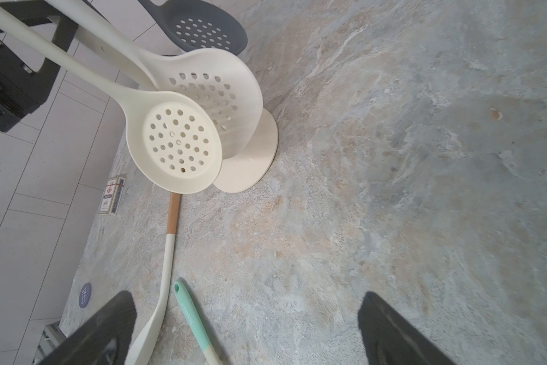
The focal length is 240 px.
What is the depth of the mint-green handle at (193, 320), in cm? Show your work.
Actual size ≈ 10.2 cm
Edge pixels: (175, 280), (206, 348)
Apparent size = sqrt((206 - 175)^2 + (348 - 280)^2) = 75 px
Distance = focal length * actual size / apparent size = 240 * 10.2 / 75 = 32.6 cm
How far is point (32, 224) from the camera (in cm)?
62.2
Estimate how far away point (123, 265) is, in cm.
49.8
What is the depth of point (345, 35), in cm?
33.5
